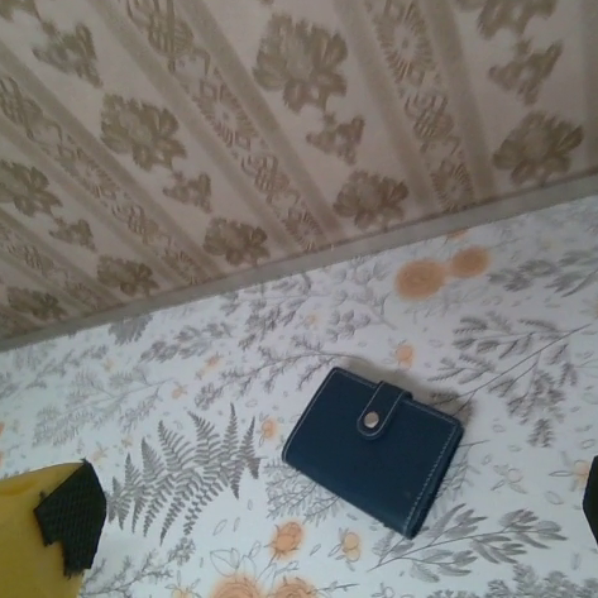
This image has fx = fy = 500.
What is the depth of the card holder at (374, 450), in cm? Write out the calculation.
Actual span ~ 7.7 cm
Opposite edges: (345, 500), (404, 391)
Span in the image = sqrt((404 - 345)**2 + (500 - 391)**2) = 124 px
Depth = focal length * actual span / span in the image = 500 * 7.7 / 124 = 31.0 cm
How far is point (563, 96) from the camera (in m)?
0.348
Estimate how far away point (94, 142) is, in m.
0.391
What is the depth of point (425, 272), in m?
0.398
